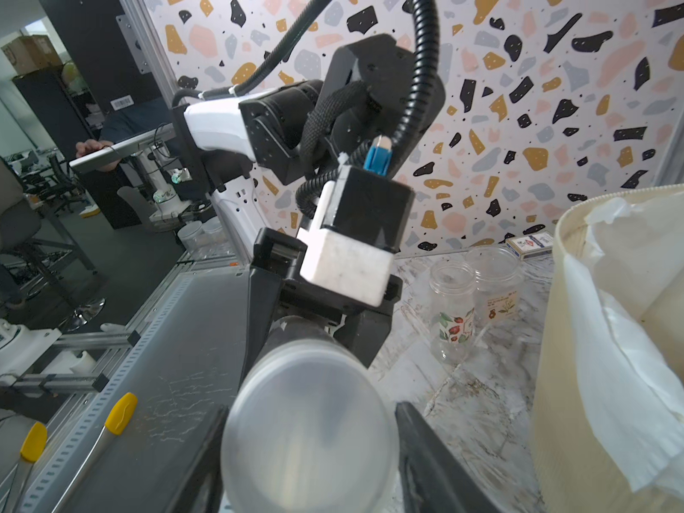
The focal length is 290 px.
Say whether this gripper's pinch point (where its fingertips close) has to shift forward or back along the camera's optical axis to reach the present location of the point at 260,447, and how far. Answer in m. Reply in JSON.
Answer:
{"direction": "back", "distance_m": 0.020}

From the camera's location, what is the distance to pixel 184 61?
1.962 feet

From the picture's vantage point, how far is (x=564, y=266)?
22.9 cm

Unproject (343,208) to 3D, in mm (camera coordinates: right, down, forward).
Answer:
(0, -16, 103)

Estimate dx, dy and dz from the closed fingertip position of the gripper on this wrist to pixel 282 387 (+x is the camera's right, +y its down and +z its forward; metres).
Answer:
(-0.007, -0.016, -0.017)

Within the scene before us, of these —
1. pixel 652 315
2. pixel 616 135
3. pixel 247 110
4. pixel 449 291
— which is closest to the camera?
pixel 247 110

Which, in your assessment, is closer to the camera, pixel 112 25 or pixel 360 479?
pixel 360 479

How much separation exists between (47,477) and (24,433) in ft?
0.510

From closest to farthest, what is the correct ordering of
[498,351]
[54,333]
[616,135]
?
[498,351], [616,135], [54,333]

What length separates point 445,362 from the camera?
1.686 ft

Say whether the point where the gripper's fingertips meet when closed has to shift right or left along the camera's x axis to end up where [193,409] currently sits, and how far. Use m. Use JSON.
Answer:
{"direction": "left", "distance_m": 0.272}

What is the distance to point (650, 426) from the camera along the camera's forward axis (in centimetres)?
14.9

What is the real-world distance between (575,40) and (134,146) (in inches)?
41.69

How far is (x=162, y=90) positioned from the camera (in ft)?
1.990

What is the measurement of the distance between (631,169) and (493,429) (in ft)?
2.053

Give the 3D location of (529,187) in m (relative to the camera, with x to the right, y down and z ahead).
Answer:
(0.431, -0.150, 0.722)

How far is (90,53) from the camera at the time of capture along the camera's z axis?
615 millimetres

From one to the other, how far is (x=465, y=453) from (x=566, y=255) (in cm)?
30.7

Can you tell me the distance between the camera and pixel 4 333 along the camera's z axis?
626mm

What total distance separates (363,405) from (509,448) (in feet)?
1.425

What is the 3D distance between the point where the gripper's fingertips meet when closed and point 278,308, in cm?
8.3

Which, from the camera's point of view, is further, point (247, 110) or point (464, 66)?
point (464, 66)

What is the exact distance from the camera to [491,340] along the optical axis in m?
0.533

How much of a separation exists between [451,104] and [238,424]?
70.9cm

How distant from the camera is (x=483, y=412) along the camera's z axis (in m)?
0.444

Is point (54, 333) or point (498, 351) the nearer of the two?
point (498, 351)

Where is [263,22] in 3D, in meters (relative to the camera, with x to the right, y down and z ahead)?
(-0.161, -0.444, 0.568)
